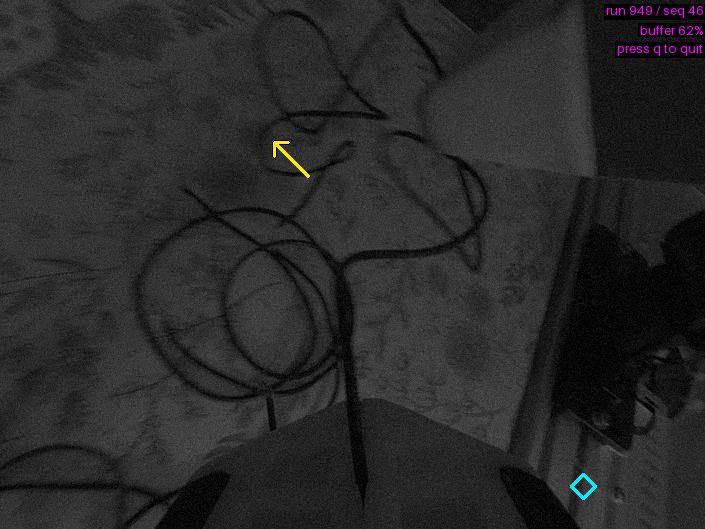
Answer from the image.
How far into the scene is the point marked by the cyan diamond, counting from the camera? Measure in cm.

29.6

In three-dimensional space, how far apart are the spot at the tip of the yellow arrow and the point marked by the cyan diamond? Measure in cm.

32.4

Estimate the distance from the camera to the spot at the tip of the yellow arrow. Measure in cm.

30.6

